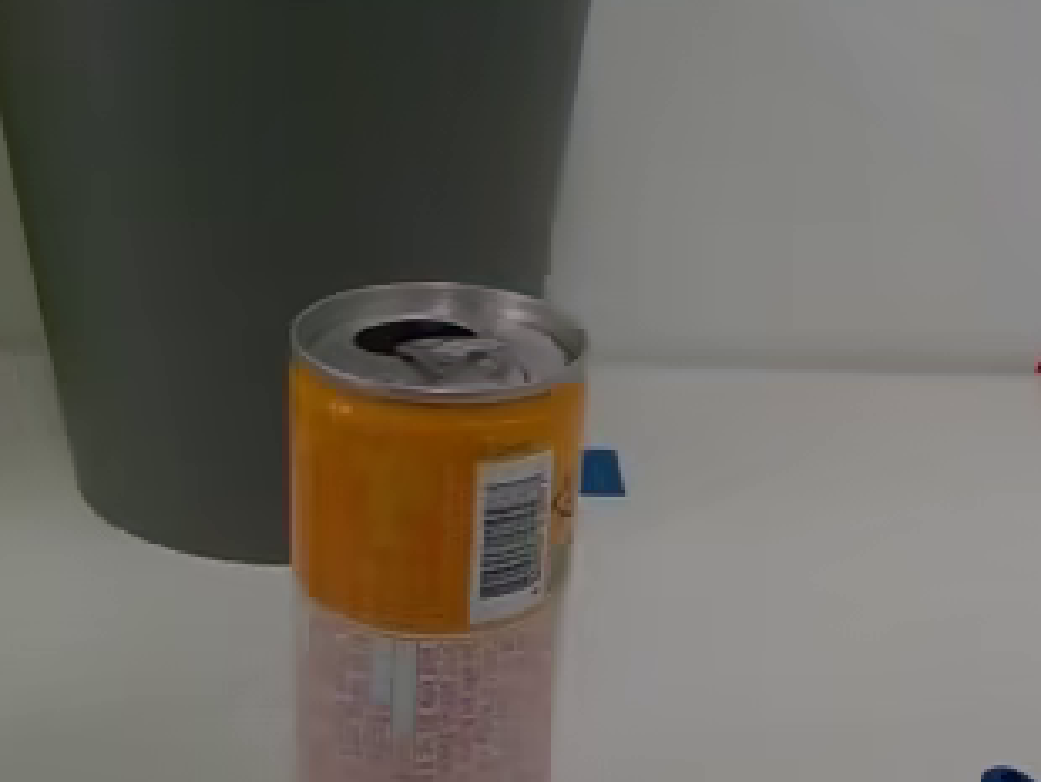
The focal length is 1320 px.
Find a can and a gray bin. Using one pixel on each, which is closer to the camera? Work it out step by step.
Can: pixel (431, 471), depth ≈ 21.1 cm
Gray bin: pixel (219, 52), depth ≈ 33.2 cm
Comparison: 21.1 < 33.2
Closer to the camera: can
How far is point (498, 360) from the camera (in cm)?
22.1
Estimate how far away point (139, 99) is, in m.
0.342
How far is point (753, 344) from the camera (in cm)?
58.2
